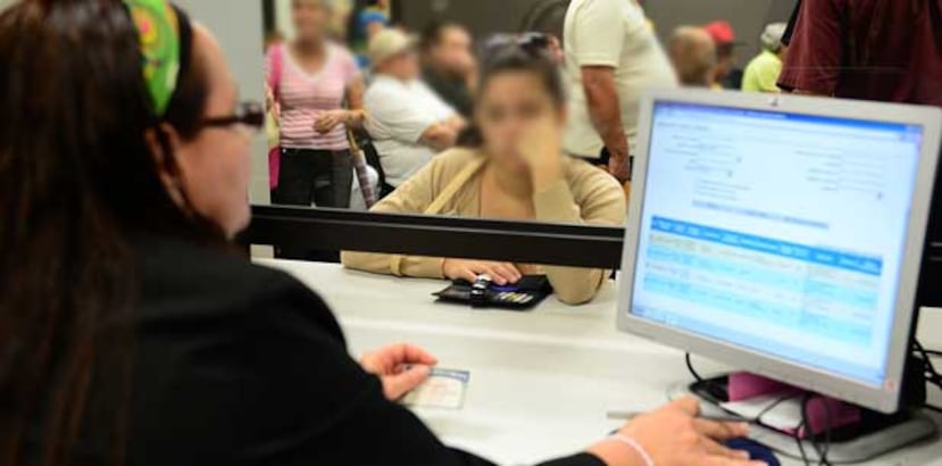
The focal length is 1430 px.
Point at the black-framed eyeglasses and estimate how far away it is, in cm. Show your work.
Position in the image: (240, 117)
Opposite edges: (200, 124), (264, 113)
Span in pixels = sqrt((264 - 200)^2 + (124 - 113)^2) = 65 px
True span ≈ 7.3 cm
Distance = focal length * true span / span in pixels = 1430 * 7.3 / 65 = 160.6 cm
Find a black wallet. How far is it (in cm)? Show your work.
Position in the image: (498, 293)
Opposite edges: (433, 294), (551, 291)
Span in pixels = sqrt((551 - 433)^2 + (294 - 291)^2) = 118 px
True span ≈ 18.9 cm
Distance = focal length * true span / span in pixels = 1430 * 18.9 / 118 = 229.0 cm
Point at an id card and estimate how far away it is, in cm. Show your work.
Position in the image: (440, 390)
Opposite edges: (402, 402), (469, 381)
Span in pixels = sqrt((469 - 402)^2 + (402 - 381)^2) = 70 px
True span ≈ 9.5 cm
Distance = focal length * true span / span in pixels = 1430 * 9.5 / 70 = 194.1 cm
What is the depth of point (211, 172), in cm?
156.8
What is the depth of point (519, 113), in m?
2.300
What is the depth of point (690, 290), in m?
1.889
